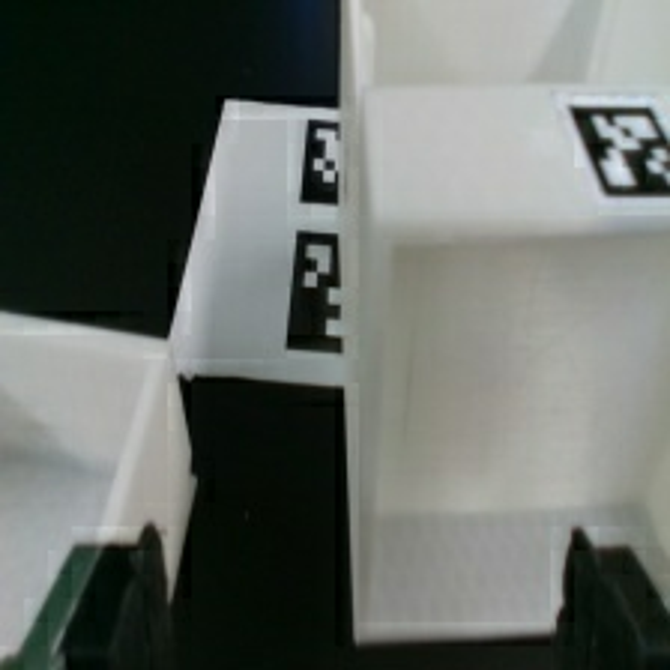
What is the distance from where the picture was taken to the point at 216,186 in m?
0.261

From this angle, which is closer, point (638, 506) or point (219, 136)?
point (638, 506)

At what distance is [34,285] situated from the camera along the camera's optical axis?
0.225m

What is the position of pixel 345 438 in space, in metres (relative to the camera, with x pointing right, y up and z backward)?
(0.002, -0.025, -0.191)

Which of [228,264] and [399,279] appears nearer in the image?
[399,279]

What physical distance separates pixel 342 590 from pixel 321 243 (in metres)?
0.109

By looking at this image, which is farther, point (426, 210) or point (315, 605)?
point (315, 605)

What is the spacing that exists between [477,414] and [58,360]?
137 mm

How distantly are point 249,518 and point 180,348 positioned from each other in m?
0.062

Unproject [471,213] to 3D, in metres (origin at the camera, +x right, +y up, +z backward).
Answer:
(0.025, 0.013, -0.091)

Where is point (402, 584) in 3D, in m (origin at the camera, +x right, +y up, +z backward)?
(0.022, -0.049, -0.163)

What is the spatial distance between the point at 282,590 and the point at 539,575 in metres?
0.089

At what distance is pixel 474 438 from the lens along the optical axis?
0.157 m

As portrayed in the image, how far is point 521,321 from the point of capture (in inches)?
5.40

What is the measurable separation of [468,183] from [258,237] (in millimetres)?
163

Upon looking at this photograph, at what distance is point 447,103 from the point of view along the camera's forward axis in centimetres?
10.7

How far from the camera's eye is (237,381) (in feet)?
0.663

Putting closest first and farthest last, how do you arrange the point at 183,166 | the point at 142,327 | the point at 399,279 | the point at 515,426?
the point at 399,279 → the point at 515,426 → the point at 142,327 → the point at 183,166

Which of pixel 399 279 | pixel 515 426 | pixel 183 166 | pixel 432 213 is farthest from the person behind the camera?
pixel 183 166

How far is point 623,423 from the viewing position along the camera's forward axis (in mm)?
157

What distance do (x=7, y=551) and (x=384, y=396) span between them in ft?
0.445

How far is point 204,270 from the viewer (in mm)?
232

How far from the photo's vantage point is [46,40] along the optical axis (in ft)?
1.083
